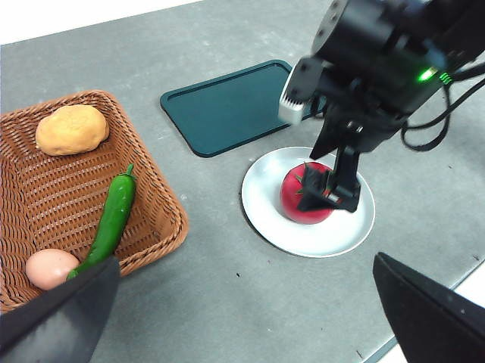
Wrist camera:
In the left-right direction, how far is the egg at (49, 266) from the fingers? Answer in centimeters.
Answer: Probably 20.8 centimeters left.
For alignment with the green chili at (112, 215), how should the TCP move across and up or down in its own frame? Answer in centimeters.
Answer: Move the gripper 16.3 centimeters left and 11.2 centimeters down.
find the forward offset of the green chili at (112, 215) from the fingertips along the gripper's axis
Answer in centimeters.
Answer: 26.7 centimeters more.
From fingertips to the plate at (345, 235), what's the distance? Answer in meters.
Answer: 0.364 meters in a straight line.
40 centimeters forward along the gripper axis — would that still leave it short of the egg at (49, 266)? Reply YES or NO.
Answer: NO
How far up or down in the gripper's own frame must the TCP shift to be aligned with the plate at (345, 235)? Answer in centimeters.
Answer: The gripper's vertical error to the plate at (345, 235), expressed in its own frame, is 15.8 centimeters down.
